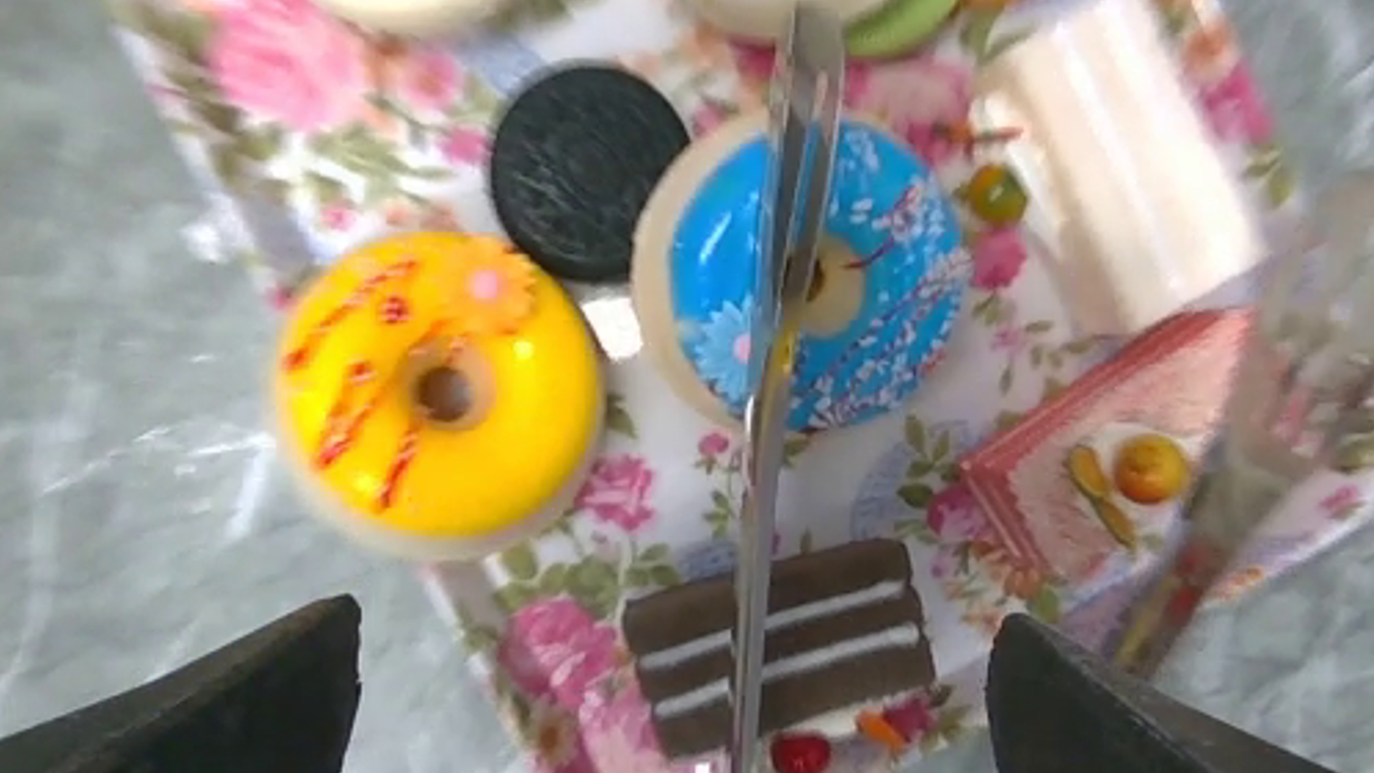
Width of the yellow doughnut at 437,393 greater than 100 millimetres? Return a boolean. false
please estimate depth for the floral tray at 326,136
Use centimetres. Maybe 24.2 centimetres.
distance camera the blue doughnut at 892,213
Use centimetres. Depth: 21.7 centimetres.
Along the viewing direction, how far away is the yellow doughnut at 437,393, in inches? 9.2 inches, roughly.
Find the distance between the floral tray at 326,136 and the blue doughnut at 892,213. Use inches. About 5.0 inches.
